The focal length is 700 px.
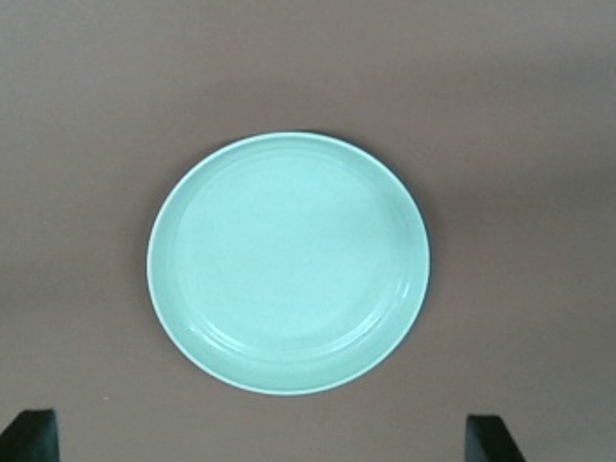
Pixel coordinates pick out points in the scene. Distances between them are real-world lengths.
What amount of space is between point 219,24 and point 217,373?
0.818ft

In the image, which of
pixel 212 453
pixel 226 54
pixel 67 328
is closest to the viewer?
pixel 226 54

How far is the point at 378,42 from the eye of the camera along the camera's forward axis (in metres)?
0.462

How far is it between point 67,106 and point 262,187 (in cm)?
14.4

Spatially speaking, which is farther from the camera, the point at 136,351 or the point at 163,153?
the point at 136,351

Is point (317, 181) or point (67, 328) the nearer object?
point (317, 181)

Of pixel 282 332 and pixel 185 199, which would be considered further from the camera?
pixel 282 332

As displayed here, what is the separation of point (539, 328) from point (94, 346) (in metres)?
0.341

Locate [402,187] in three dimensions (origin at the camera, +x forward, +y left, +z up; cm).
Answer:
(47.4, -6.4, 3.0)

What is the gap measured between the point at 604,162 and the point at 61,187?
0.389 m

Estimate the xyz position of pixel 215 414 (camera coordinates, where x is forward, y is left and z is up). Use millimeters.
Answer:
(556, 72, -143)

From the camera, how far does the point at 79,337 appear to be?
528mm

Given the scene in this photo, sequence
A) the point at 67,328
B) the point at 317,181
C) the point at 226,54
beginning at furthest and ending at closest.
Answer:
the point at 67,328, the point at 317,181, the point at 226,54

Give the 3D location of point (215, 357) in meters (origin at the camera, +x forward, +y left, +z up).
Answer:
(0.520, 0.068, -0.092)

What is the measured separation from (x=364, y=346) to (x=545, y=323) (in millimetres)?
143

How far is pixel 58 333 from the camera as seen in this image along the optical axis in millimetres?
527

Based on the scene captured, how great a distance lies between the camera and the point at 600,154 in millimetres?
495

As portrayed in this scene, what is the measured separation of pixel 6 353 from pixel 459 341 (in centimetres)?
34.5

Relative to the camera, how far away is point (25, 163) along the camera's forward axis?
1.579 ft

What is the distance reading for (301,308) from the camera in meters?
0.523

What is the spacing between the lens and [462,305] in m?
0.532

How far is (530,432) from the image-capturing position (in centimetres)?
57.3

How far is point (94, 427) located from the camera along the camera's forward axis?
1.824 ft
